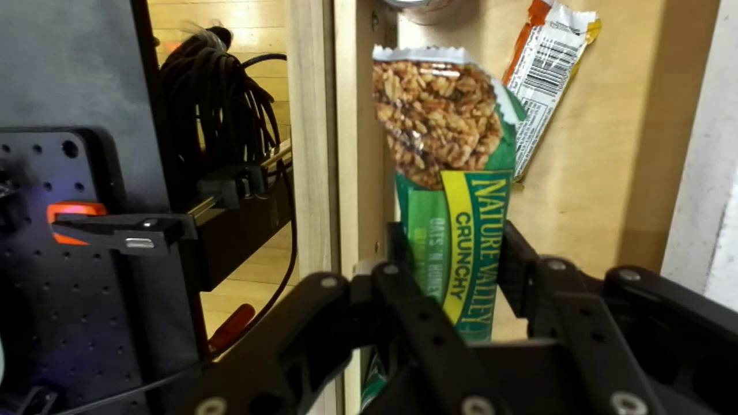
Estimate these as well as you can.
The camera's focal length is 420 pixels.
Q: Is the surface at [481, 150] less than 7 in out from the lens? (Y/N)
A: Y
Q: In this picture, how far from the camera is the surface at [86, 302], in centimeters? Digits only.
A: 31.2
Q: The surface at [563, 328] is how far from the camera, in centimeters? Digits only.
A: 9.0
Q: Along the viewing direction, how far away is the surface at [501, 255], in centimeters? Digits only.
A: 15.1
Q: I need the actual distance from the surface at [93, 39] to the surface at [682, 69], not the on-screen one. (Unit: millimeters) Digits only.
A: 377
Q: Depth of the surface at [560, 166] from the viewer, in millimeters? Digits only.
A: 309
